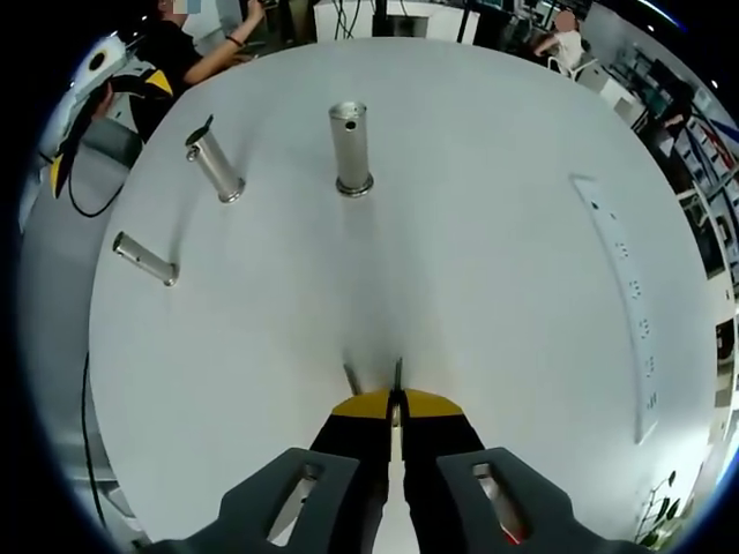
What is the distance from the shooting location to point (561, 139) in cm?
21.4

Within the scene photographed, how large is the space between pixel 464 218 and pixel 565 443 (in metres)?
0.18

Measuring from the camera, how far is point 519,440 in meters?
0.11

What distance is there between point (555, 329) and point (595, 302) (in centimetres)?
5.6

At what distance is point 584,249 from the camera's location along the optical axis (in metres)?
0.16

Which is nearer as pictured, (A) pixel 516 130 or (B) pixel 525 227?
(B) pixel 525 227

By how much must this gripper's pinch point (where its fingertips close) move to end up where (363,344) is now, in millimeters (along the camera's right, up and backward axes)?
(-16, 28, -5)

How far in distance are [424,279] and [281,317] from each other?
0.286 feet

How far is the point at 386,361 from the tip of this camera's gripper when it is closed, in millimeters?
19

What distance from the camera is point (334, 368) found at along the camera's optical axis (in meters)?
0.12

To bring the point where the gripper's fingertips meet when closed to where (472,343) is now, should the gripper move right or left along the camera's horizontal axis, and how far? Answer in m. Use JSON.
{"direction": "right", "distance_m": 0.047}

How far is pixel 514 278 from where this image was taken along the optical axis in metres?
0.15

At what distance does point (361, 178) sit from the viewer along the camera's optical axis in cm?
14.9

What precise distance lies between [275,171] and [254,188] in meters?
0.02

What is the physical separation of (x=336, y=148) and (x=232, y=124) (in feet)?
0.63

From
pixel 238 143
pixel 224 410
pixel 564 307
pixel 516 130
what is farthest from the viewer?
pixel 516 130

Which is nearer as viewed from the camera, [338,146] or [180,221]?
[338,146]

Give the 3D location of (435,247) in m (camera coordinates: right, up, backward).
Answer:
(0.032, 0.022, -0.151)

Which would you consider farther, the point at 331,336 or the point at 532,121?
the point at 532,121

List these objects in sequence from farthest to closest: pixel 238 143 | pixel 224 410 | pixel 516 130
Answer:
pixel 516 130 > pixel 238 143 > pixel 224 410

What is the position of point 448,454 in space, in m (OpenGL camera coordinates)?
(0.020, -0.054, -0.061)

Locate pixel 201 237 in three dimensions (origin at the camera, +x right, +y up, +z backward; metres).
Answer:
(-0.142, 0.035, -0.148)

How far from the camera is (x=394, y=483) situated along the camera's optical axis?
103 millimetres

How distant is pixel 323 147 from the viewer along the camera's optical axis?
0.18 meters

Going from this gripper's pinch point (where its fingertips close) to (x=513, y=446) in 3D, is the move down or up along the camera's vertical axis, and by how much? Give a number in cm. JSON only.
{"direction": "down", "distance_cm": 4.0}

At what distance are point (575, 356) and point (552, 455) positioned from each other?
74 millimetres

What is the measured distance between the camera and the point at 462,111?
207mm
